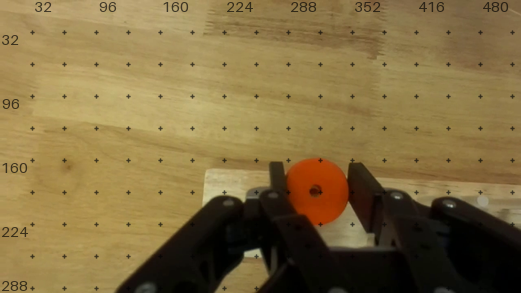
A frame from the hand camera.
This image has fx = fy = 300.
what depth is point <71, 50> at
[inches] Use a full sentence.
The camera sees point <71, 50> at a depth of 8.6 inches.
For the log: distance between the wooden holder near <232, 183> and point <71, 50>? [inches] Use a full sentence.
A string stretched from the wooden holder near <232, 183> to point <71, 50> would measure 6.1 inches.
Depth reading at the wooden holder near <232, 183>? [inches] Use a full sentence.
The distance between the camera and the wooden holder near <232, 183> comes out to 7.6 inches.
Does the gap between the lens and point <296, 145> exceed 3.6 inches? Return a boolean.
true
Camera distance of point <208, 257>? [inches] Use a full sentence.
The distance from the camera to point <208, 257> is 3.7 inches.
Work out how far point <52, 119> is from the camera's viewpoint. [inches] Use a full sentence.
The distance from the camera to point <52, 119> is 8.2 inches.
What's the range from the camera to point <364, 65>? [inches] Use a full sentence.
The estimated depth of point <364, 65> from the camera is 8.7 inches.
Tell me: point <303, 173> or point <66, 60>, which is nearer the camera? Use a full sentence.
The nearer to the camera, of point <303, 173> and point <66, 60>, is point <303, 173>.
